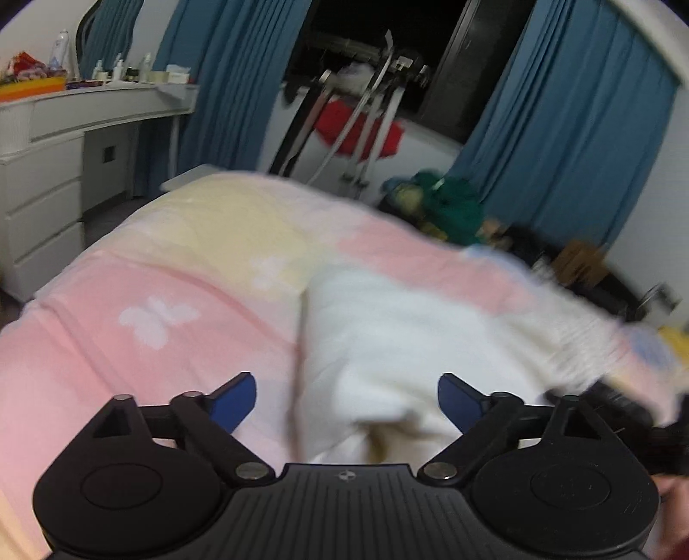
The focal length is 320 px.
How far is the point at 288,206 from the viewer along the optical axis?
23.63 inches

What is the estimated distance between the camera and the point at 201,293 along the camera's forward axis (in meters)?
0.345

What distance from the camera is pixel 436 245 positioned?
0.735m

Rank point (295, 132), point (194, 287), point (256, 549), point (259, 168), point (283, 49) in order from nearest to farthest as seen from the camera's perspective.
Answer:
point (256, 549), point (194, 287), point (295, 132), point (283, 49), point (259, 168)

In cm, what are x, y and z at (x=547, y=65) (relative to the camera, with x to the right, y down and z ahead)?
(116.3, -134.8, 120.1)

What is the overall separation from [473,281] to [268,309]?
468 millimetres

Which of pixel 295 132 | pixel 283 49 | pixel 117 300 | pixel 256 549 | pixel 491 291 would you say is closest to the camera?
pixel 256 549

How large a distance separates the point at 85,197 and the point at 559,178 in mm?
2815

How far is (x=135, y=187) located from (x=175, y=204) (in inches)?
69.56

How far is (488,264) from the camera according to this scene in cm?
71.5

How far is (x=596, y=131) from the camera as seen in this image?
1.344 meters

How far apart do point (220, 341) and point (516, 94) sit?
74.79 inches

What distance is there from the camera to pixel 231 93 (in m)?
1.507

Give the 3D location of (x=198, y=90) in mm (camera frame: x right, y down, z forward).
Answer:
(-837, -1203, 1425)

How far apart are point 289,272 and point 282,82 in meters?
1.686

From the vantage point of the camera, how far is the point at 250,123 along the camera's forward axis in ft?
5.316

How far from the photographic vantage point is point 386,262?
61.1 cm

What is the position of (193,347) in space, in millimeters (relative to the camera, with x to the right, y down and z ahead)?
(-145, 45, 284)

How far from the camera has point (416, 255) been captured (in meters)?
0.670

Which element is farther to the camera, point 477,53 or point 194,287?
point 477,53

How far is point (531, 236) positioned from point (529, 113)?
74.9 cm

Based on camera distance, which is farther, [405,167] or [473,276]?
[405,167]

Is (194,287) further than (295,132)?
No
